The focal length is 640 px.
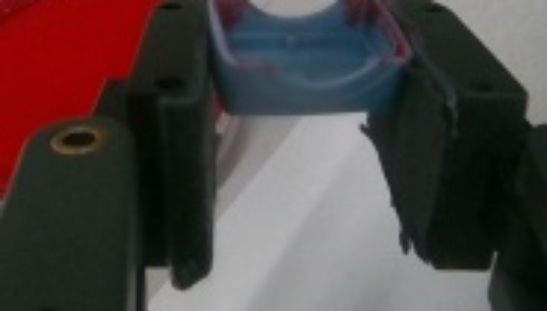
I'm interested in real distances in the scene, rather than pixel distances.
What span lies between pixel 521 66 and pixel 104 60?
110mm

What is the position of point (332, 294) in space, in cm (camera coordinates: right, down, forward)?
(1.3, 3.0, 14.2)

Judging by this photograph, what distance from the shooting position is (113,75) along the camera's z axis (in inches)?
6.22

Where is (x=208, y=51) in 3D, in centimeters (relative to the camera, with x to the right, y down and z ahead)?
(-1.0, -1.5, 9.3)

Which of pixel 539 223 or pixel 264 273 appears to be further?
pixel 264 273

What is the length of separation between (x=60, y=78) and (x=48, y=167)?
0.095 m

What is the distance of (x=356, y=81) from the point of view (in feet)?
0.293

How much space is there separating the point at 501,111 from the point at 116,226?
0.153ft

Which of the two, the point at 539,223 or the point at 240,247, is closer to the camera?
the point at 539,223

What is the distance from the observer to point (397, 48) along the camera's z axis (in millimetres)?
91

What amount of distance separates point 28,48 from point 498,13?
0.424 ft

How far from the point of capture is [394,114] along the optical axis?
0.094 m

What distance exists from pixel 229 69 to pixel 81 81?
7.9 cm

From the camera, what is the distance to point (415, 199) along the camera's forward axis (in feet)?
0.295

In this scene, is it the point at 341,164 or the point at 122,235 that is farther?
the point at 341,164

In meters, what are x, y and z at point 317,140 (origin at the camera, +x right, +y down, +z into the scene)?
(0.011, -0.004, 0.161)

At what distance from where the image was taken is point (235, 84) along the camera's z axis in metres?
0.091

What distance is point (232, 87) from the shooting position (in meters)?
0.092

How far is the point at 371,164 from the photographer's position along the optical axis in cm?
15.7

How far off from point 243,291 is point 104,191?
0.265 feet

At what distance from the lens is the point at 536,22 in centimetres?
17.9
